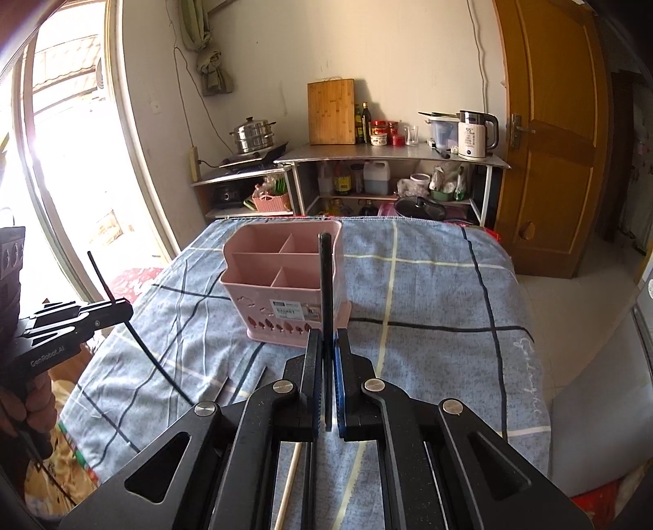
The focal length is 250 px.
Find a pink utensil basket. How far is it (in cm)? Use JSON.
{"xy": [275, 299], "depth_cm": 28.6}
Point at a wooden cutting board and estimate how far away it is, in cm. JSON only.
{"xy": [332, 124], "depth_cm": 137.0}
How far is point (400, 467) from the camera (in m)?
0.045
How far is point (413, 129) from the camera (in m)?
1.245
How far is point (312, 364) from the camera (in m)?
0.091
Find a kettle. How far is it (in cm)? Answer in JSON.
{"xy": [474, 144], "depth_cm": 88.2}
